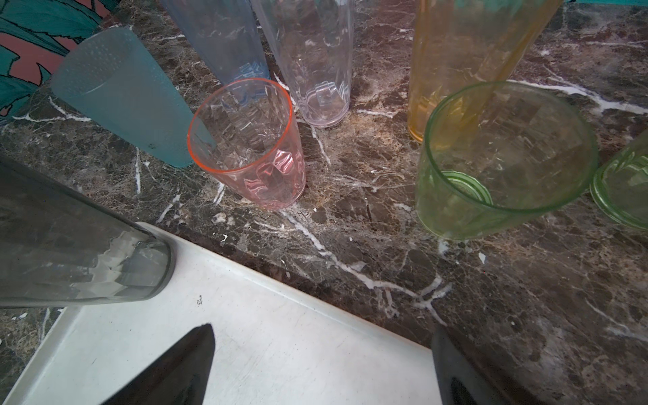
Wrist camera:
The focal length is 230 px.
Query: Of the surface at (x=419, y=82) and the surface at (x=372, y=97), which is a longer way from the camera?
[A] the surface at (x=372, y=97)
[B] the surface at (x=419, y=82)
Result: A
Query: What's the straight distance from the green tumbler at (x=505, y=157) over to the surface at (x=212, y=41)?
[A] 2.4in
[B] 11.3in
[C] 5.2in
Result: B
Query: Which is farther from the spot the photo was taken from, the surface at (x=150, y=203) or the green tumbler at (x=505, y=157)?
[A] the green tumbler at (x=505, y=157)
[B] the surface at (x=150, y=203)
Result: B
